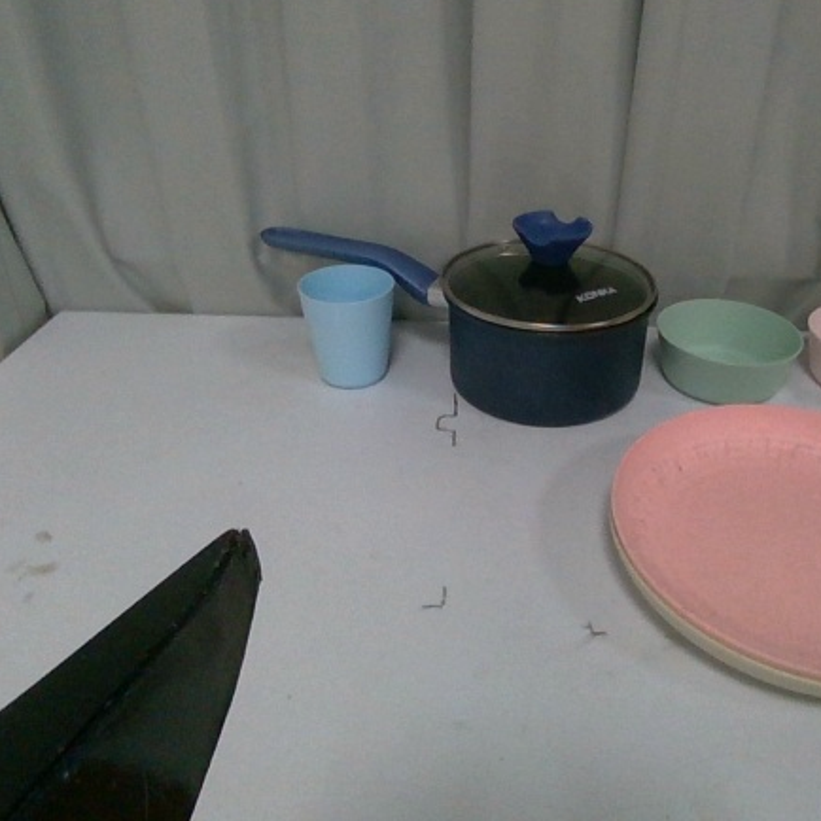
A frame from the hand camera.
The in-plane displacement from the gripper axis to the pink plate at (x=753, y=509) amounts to 16.8 cm to the right and 24.9 cm down.
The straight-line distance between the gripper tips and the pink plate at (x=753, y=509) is 42.6 cm.
